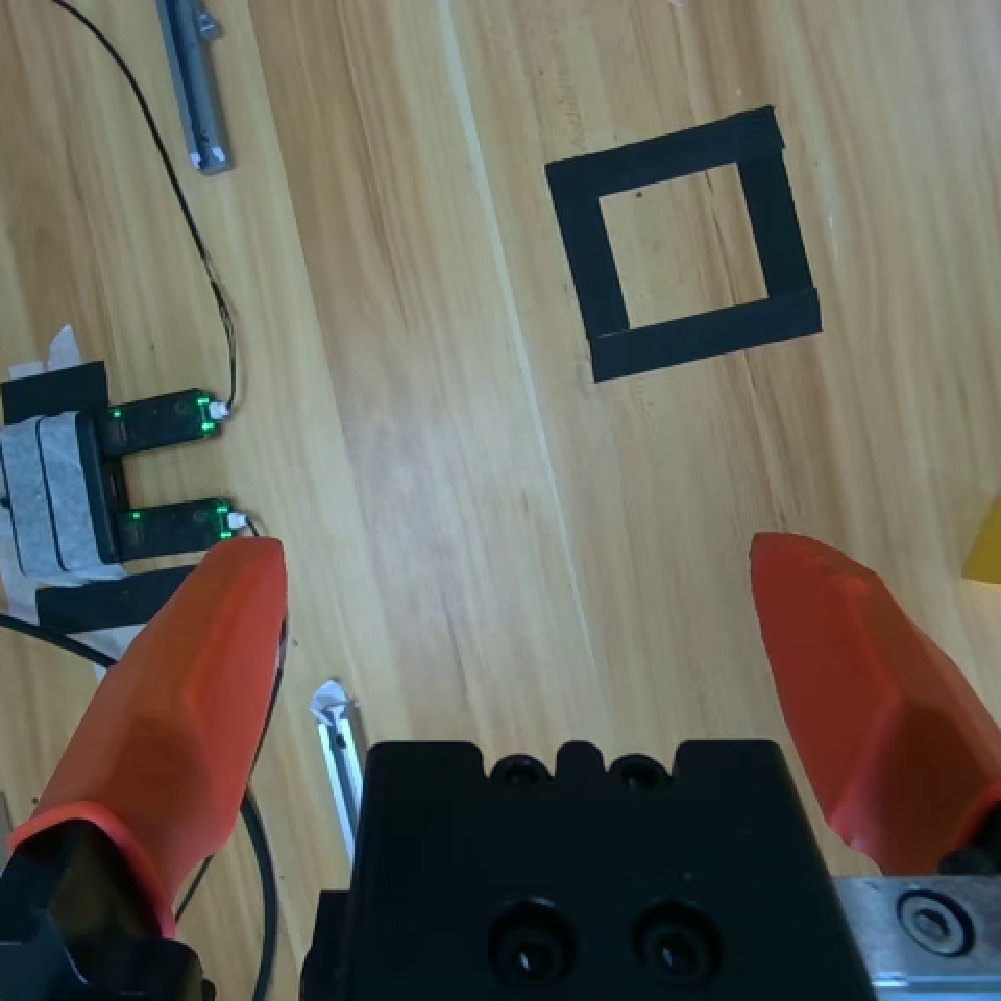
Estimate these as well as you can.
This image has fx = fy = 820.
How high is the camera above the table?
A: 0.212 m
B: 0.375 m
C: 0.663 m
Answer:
B
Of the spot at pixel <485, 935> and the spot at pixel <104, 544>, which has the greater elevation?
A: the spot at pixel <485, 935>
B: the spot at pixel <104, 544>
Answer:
A
